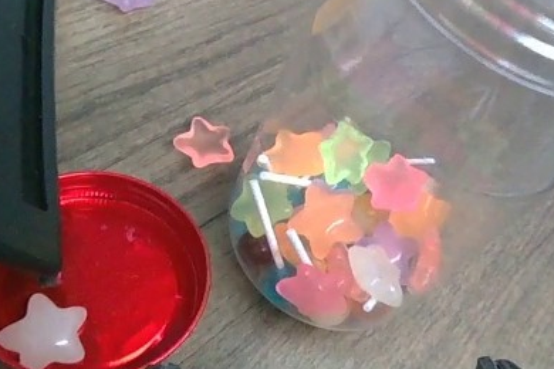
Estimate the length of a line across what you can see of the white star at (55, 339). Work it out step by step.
Real span ≈ 1.9 cm
Endpoints: (26, 313), (80, 361)
Apparent span = √((80 − 26)² + (361 − 313)²) = 72 px
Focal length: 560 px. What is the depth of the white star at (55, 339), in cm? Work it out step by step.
Depth = focal length × real span / apparent span = 560 × 1.9 / 72 = 14.8 cm
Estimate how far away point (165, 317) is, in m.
0.165
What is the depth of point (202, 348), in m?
0.166
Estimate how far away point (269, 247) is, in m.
0.163
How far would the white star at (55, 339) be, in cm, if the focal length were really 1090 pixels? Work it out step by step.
Depth = focal length × real span / apparent span = 1090 × 1.9 / 72 = 28.8 cm
